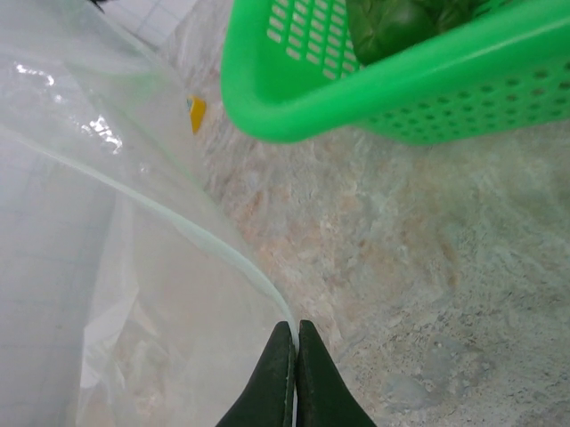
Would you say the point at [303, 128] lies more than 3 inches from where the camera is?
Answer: Yes
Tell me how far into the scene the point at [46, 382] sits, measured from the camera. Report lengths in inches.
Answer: Looks like 20.8 inches.
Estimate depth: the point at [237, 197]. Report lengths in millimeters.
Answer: Looks like 314 millimeters.
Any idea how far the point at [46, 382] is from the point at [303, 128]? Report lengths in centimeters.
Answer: roughly 62.7 centimeters
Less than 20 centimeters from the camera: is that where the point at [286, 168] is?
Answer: No
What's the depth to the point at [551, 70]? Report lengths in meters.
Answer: That's 0.101 meters.
